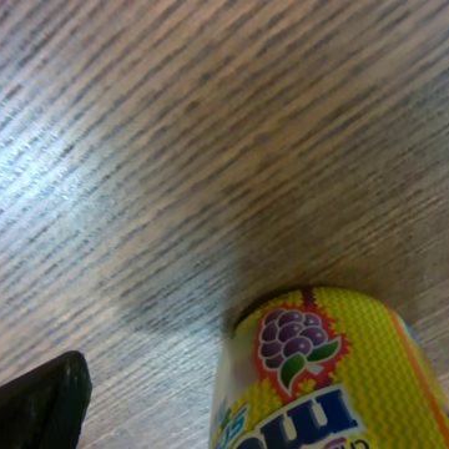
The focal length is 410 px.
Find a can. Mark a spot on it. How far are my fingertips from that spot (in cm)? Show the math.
Where the fingertips would meet: at (283, 372), depth ≈ 9.5 cm
Can: at (328, 386), depth ≈ 8.1 cm
Ahead = object depth − fingertip depth = 8.1 − 9.5 = -1.4 cm
Right of the fingertips ≈ 0.9 cm
Down from the fingertips ≈ -0.2 cm
Straight-line distance = √(ahead² + right² + down²) = √((-1.4)² + 0.9² + (-0.2)²) = 1.7 cm
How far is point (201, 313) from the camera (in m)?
0.11
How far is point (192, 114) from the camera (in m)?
0.09
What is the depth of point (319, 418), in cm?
7.5
